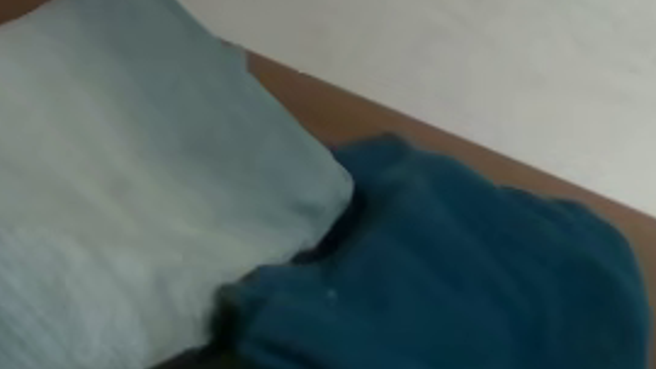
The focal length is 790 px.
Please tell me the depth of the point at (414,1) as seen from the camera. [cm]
60.1 cm.

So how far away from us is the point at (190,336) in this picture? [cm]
32.0 cm.

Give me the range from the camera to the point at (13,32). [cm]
37.3 cm.

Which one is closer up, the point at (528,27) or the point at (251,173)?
The point at (251,173).

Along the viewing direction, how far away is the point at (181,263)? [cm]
32.4 cm.

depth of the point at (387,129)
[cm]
60.7 cm.

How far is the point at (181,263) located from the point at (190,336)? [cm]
2.9 cm.

